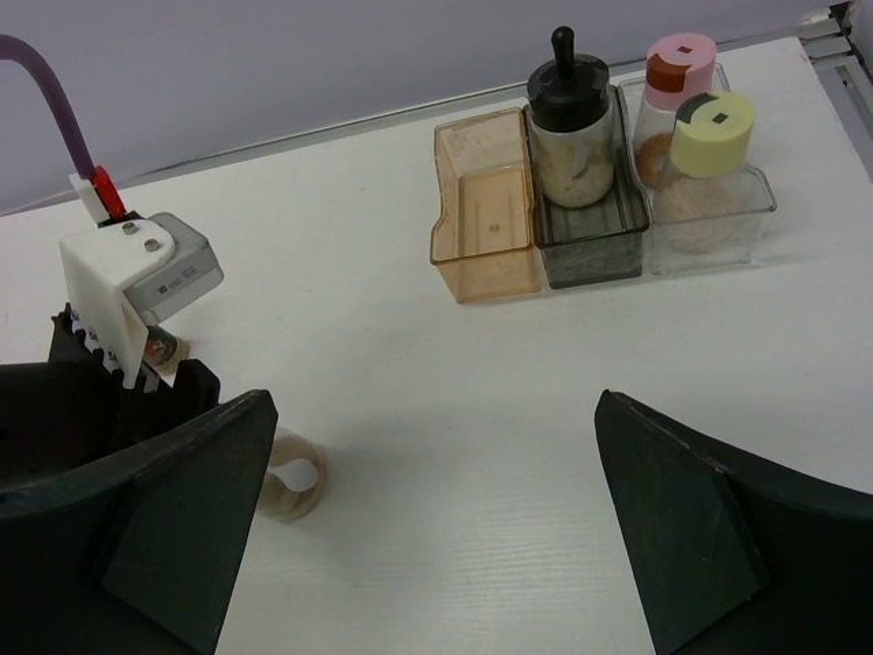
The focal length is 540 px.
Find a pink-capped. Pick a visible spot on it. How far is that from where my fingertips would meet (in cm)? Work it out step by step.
Where the fingertips would meet: at (431, 401), depth ≈ 14.9 cm
Pink-capped: at (679, 62), depth ≈ 37.5 cm
Forward = object depth - fingertip depth = 37.5 - 14.9 = 22.6 cm
Right of the fingertips ≈ 17.5 cm
Down from the fingertips ≈ -20.7 cm
Straight-line distance = √(forward² + right² + down²) = √(22.6² + 17.5² + (-20.7)²) = 35.3 cm
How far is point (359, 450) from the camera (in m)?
0.422
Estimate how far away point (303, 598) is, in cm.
37.7
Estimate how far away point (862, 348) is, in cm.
35.2
